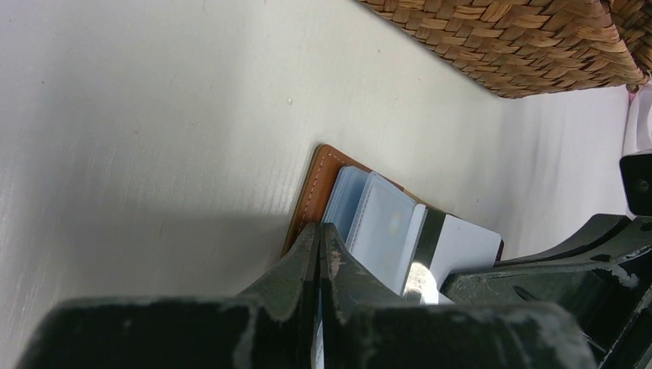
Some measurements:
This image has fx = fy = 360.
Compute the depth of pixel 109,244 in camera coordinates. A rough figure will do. approximately 4 inches
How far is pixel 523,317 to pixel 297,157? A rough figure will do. approximately 5 inches
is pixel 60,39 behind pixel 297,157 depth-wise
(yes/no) no
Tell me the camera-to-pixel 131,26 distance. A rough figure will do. approximately 4 inches
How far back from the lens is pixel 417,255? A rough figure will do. approximately 7 inches
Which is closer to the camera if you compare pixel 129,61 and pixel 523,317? pixel 523,317
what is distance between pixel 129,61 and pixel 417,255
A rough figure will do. approximately 6 inches
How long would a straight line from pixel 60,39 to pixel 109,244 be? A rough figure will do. approximately 2 inches
